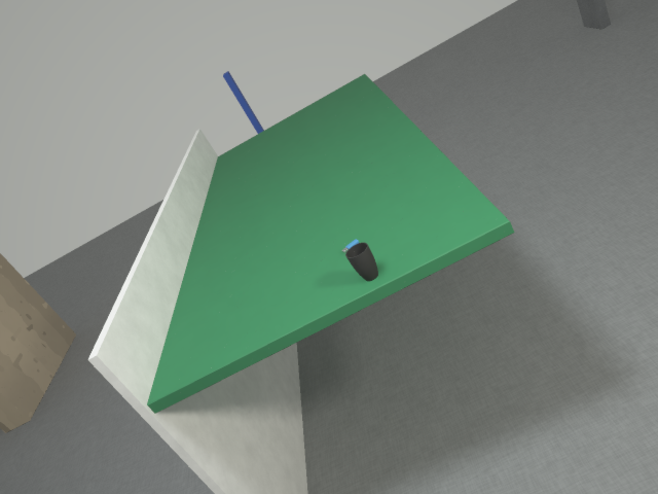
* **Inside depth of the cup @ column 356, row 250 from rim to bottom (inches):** 2.6 inches
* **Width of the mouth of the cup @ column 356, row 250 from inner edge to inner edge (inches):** 1.8 inches
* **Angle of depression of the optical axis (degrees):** 25°
